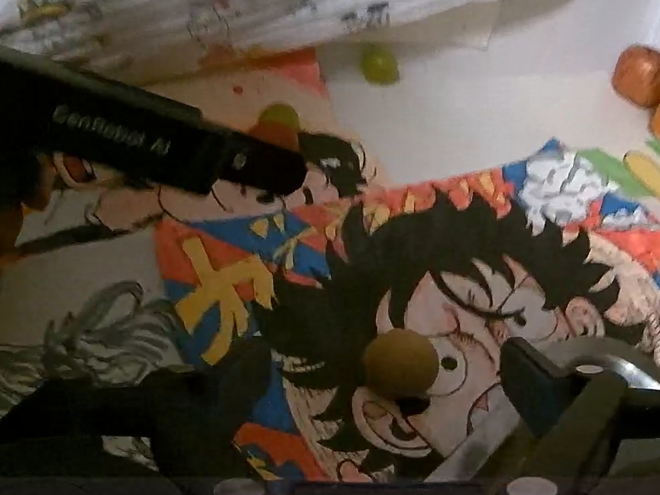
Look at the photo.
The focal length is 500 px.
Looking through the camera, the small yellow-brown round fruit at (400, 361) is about 17.7 cm away.
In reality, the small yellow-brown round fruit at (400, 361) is 2.7 cm wide.
